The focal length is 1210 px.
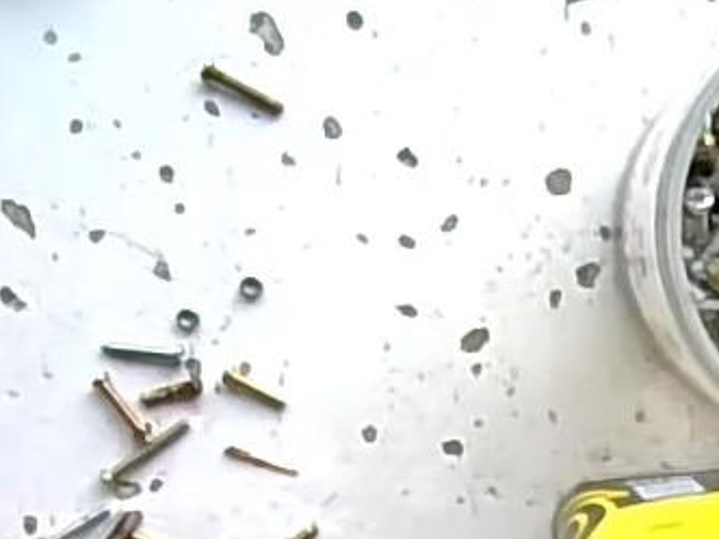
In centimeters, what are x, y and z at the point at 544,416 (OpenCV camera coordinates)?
(5.5, 4.4, 36.6)

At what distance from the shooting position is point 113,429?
0.37 m

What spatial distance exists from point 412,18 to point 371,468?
136 mm

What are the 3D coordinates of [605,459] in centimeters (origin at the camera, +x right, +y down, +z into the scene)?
(7.2, 5.7, 36.4)

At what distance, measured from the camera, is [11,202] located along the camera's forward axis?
0.37m

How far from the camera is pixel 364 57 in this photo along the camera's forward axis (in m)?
0.37

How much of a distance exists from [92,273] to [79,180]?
2.9 centimetres

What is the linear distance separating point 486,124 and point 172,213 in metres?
0.10

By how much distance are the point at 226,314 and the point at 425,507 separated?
3.31 inches

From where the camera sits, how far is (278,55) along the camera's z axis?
1.212ft

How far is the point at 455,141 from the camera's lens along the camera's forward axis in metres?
0.37

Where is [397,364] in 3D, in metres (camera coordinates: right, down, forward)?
(0.011, 0.029, 0.366)

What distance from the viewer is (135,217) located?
0.37 meters

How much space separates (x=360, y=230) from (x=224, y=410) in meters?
0.07

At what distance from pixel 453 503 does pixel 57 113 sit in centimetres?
17.1

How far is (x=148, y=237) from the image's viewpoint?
0.37 metres

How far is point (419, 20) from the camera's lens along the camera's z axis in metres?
0.37

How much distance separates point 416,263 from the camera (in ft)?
1.20
